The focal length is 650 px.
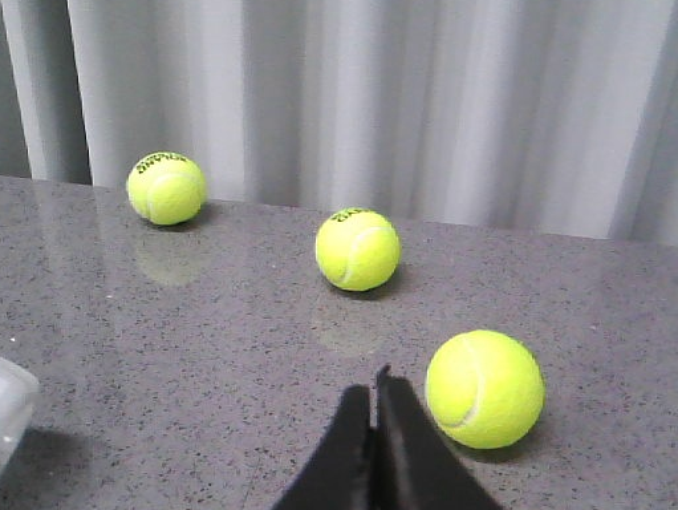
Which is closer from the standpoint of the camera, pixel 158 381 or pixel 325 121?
pixel 158 381

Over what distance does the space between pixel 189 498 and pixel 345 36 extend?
43.6cm

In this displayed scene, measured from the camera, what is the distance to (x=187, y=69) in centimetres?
66.5

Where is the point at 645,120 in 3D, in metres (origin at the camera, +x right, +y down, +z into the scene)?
(0.294, -0.129, 0.618)

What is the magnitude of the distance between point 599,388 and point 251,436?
232 millimetres

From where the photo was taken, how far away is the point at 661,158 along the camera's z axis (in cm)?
65.9

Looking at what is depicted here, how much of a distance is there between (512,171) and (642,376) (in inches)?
11.09

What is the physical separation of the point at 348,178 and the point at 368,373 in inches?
11.42

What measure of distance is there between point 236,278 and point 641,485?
1.078ft

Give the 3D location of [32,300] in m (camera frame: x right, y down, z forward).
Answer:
(-0.227, 0.034, 0.499)

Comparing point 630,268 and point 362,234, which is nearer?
point 362,234

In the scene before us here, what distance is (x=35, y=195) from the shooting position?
26.21 inches

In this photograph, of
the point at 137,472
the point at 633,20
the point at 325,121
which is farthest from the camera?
the point at 325,121

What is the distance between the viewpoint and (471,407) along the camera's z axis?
0.35m

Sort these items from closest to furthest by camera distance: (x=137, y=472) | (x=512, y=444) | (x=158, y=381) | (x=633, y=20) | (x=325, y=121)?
(x=137, y=472)
(x=512, y=444)
(x=158, y=381)
(x=633, y=20)
(x=325, y=121)

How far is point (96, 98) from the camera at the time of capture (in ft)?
2.21

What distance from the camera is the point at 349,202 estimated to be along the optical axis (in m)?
0.69

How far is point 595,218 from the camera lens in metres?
0.67

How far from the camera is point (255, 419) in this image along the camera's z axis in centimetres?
39.5

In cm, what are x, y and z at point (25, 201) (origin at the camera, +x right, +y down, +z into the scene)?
(-30.3, -5.2, 65.2)

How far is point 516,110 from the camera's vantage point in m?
0.64

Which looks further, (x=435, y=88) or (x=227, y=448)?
(x=435, y=88)

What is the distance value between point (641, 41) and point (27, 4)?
1.886 feet
